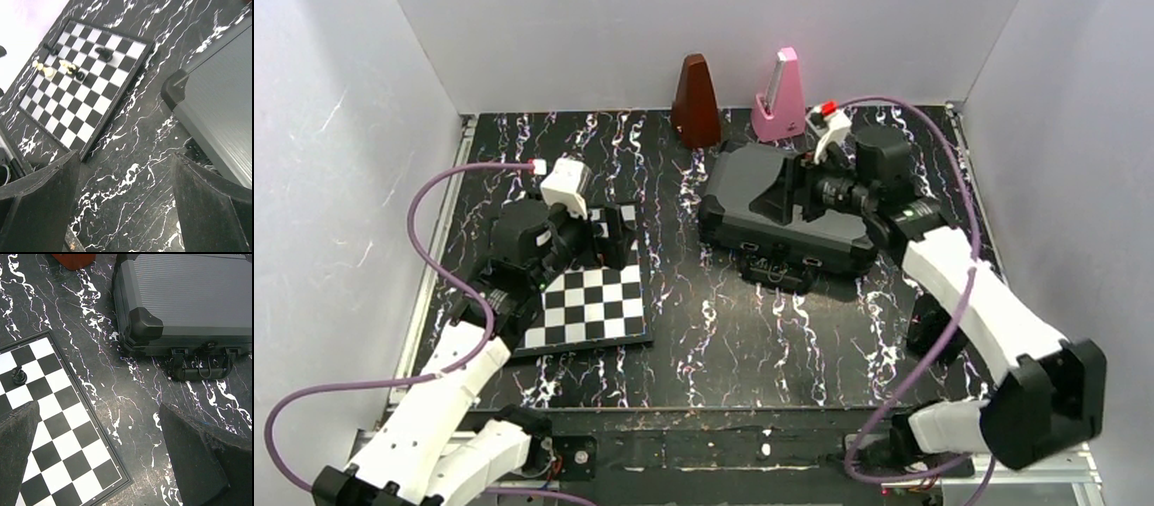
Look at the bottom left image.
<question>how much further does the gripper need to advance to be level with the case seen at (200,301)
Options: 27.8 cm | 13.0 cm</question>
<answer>27.8 cm</answer>
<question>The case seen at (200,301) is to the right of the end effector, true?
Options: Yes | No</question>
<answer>Yes</answer>
